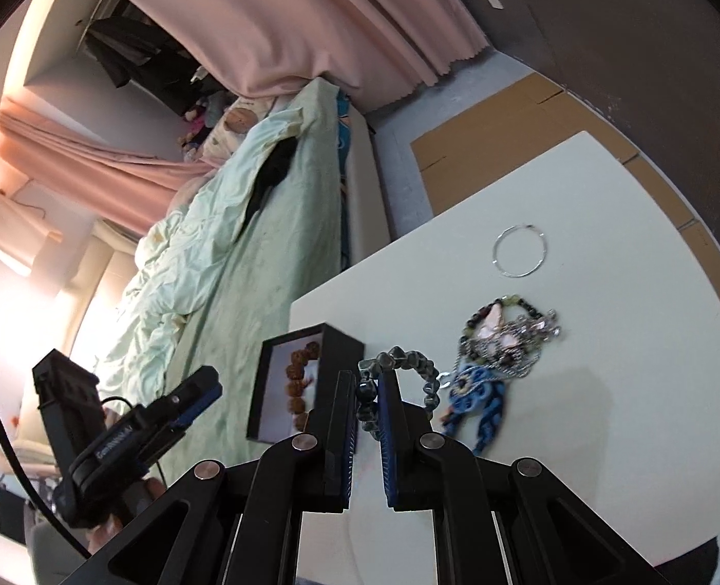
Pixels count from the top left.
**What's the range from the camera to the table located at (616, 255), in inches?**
7.0 inches

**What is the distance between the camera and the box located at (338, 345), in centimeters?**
29.2 centimeters

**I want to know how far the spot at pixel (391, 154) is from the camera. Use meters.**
1.336 meters

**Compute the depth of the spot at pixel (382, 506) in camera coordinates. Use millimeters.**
221 millimeters

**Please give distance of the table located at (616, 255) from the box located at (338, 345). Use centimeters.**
25.2 centimeters

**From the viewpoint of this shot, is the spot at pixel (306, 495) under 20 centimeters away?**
yes

